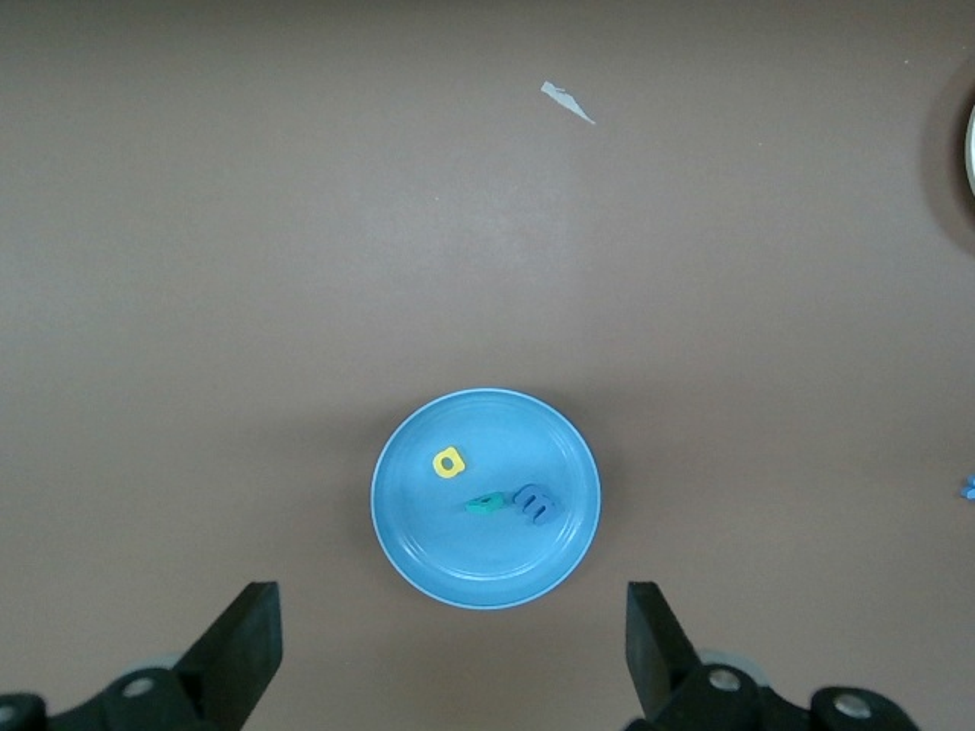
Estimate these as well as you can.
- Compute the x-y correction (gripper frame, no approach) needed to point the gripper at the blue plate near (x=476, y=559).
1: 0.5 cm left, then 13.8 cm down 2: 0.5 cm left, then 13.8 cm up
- 1: 0.5 cm left, then 13.8 cm down
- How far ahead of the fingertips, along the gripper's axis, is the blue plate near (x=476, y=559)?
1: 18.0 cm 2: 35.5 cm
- 2: 35.5 cm
